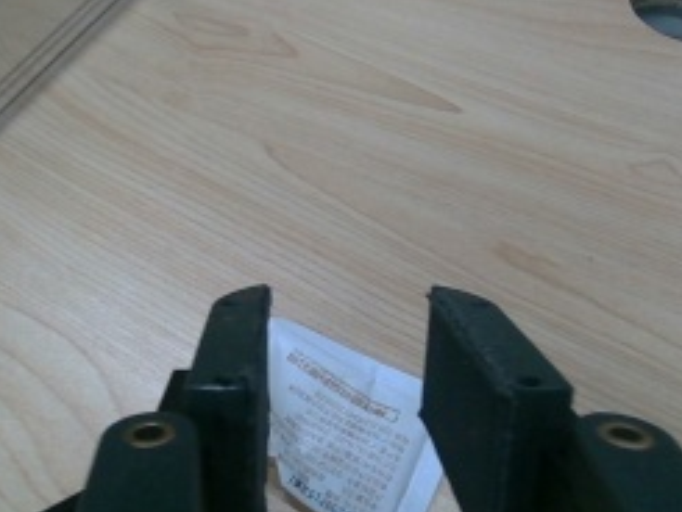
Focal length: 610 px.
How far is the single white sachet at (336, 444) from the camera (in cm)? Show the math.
Real span ≈ 4.7 cm
Edge pixels: (308, 508), (375, 359)
Span in the image = sqrt((375 - 308)^2 + (508 - 359)^2) = 163 px
Distance = focal length * real span / span in the image = 610 * 4.7 / 163 = 17.6 cm
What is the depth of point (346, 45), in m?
0.25
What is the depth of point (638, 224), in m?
0.20
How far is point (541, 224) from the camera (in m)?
0.20
